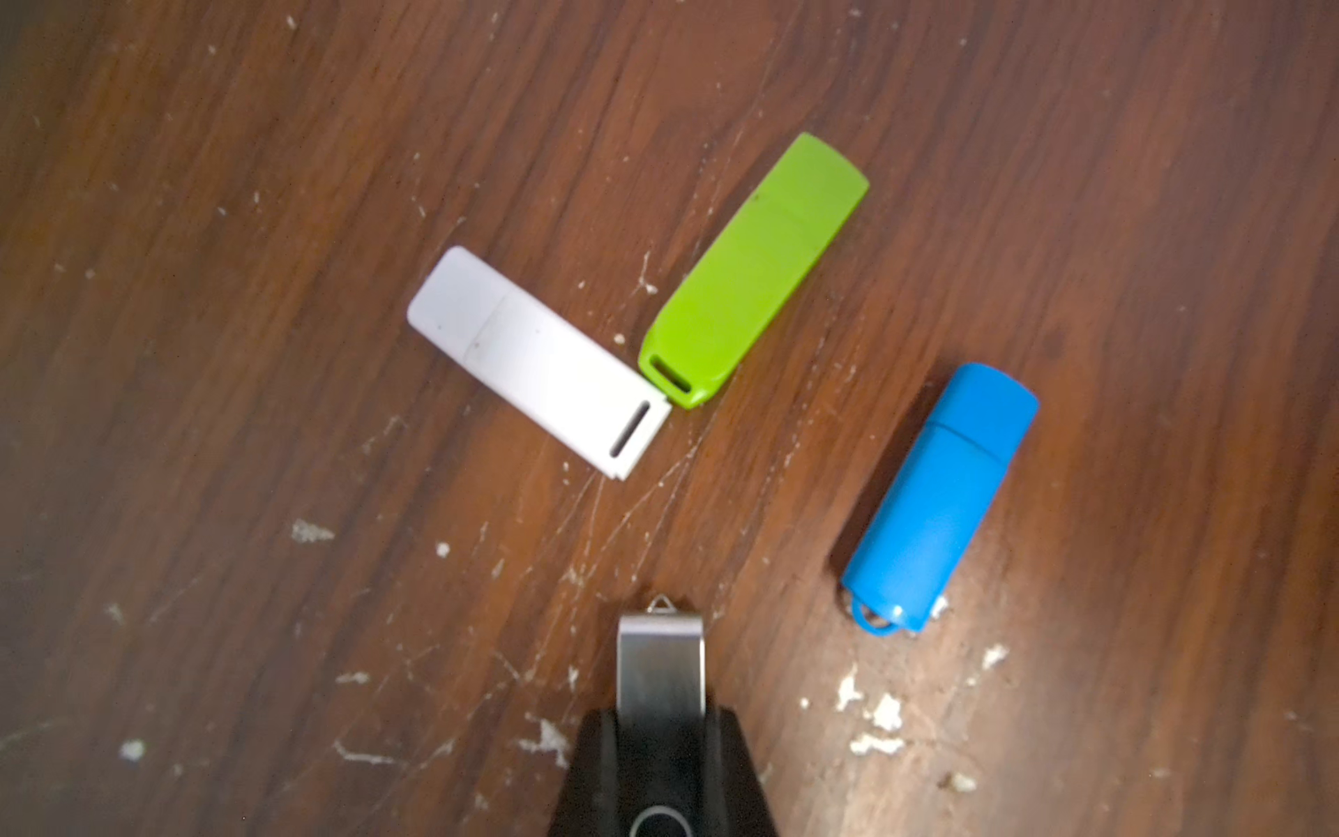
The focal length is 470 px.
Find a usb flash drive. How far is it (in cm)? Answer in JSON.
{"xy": [662, 696], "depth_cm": 8.8}
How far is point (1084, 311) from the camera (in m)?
0.103
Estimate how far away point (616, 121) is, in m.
0.107
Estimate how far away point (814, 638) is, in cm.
9.8
